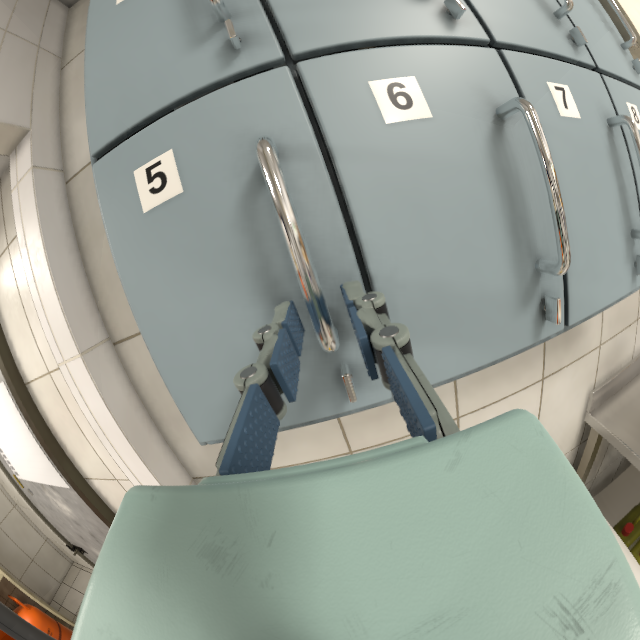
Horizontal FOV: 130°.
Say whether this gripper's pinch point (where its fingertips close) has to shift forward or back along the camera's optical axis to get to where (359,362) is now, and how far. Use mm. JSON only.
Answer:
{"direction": "forward", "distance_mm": 51}

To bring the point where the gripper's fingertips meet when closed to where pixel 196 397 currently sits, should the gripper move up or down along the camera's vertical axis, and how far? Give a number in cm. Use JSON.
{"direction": "down", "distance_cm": 6.9}

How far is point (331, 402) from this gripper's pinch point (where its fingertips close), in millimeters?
93

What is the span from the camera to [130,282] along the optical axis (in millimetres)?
202

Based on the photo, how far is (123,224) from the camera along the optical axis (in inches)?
7.41

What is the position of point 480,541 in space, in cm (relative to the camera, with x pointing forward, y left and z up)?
(2.4, -2.1, -2.9)

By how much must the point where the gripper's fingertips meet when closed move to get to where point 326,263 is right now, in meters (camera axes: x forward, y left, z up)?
(0.030, -0.003, 0.042)

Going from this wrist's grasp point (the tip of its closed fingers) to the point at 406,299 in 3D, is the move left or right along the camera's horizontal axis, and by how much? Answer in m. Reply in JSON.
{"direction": "right", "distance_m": 0.064}

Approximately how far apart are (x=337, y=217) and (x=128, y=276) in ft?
0.59

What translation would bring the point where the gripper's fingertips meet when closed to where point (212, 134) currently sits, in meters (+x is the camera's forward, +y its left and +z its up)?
(0.000, 0.083, 0.141)

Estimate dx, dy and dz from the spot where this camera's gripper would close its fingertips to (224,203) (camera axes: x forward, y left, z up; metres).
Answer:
(0.016, 0.072, 0.086)

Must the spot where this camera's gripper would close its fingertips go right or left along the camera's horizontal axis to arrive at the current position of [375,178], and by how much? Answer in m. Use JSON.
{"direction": "right", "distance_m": 0.038}

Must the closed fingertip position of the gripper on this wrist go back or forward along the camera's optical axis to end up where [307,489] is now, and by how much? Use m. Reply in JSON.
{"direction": "back", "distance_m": 0.129}

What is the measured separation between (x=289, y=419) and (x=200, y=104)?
276 millimetres

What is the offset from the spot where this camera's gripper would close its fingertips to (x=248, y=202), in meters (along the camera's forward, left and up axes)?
(0.017, 0.053, 0.086)

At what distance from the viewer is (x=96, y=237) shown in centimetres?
42.7

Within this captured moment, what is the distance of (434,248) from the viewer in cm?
19.6

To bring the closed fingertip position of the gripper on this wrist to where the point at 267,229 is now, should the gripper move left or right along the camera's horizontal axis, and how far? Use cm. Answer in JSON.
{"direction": "left", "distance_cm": 3.9}

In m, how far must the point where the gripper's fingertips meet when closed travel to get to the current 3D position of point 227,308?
0.08
